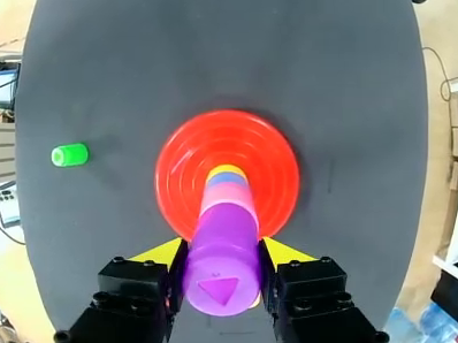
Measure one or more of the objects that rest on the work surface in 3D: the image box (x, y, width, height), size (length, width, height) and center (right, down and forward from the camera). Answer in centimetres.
1. green cup: [52, 143, 37, 24], [2.8, 2.6, 5.3], [-20.1, -1.8, 26.7] cm

